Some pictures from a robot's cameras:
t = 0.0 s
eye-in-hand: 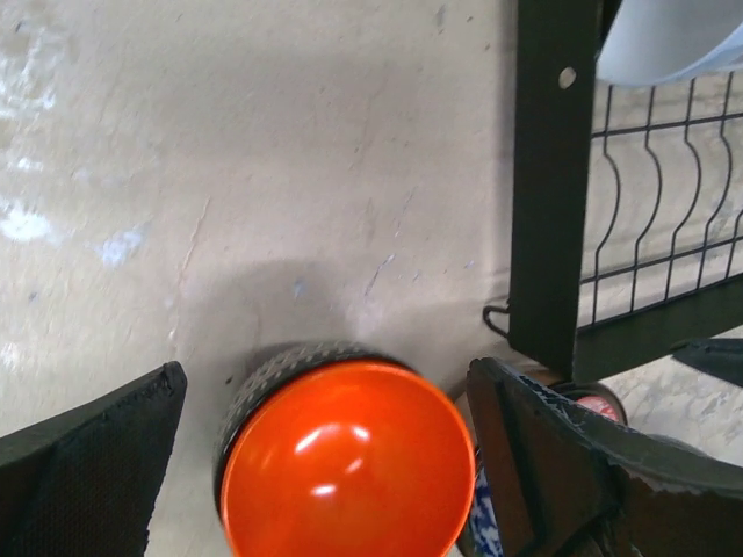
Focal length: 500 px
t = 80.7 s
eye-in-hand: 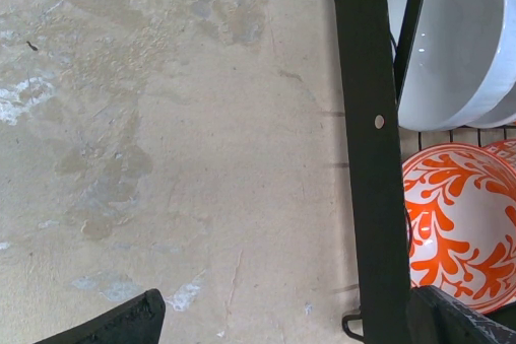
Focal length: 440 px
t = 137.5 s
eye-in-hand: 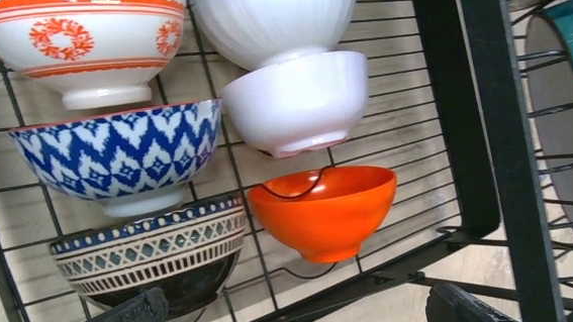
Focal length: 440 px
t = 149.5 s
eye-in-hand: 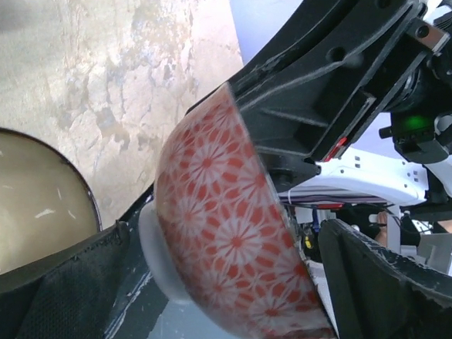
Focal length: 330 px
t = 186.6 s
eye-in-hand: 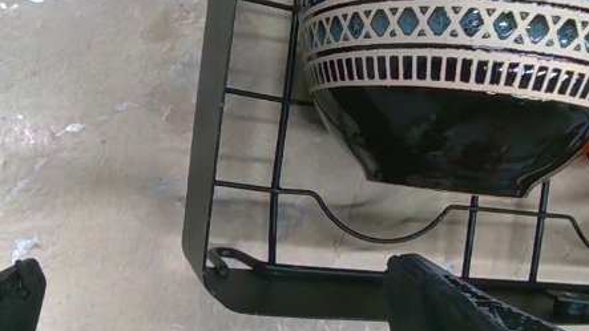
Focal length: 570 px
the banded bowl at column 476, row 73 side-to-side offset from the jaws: right: 7 cm
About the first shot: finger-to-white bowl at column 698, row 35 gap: 20 cm
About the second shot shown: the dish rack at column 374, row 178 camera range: 28 cm
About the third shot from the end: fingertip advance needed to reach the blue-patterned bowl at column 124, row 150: 9 cm
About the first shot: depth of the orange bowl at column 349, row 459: 26 cm
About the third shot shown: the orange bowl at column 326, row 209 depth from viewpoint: 28 cm
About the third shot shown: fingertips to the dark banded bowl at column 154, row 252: 10 cm
